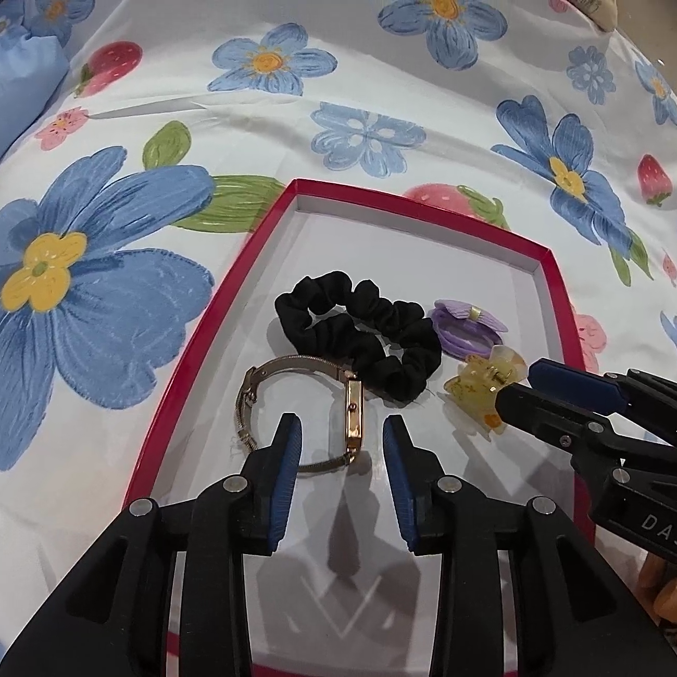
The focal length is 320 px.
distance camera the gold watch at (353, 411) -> about 13.4 centimetres
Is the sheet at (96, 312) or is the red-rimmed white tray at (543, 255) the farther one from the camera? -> the red-rimmed white tray
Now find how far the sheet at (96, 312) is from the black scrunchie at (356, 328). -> about 15.3 centimetres
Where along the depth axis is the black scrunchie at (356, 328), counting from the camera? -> about 16.3 centimetres
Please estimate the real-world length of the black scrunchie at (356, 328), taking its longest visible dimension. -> about 8.7 centimetres
